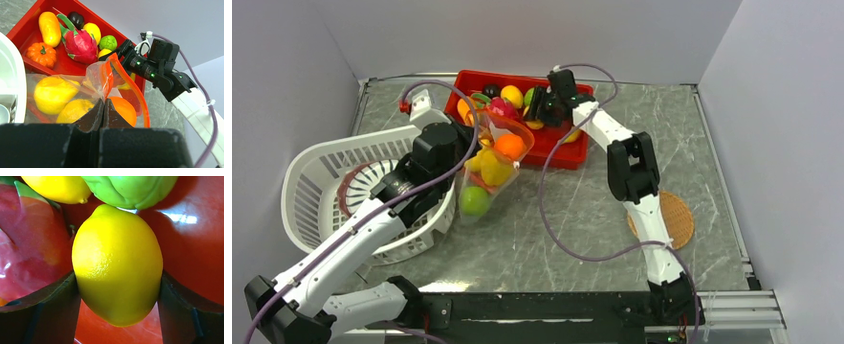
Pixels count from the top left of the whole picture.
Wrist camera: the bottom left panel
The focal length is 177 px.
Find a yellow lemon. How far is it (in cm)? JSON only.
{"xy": [118, 255], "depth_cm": 10.4}
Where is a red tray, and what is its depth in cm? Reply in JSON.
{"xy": [212, 246], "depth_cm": 12.8}
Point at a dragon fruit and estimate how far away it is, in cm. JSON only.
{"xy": [19, 241], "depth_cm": 12.6}
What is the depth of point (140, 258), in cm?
10.7
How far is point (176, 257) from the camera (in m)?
0.142
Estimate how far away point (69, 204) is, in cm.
18.5
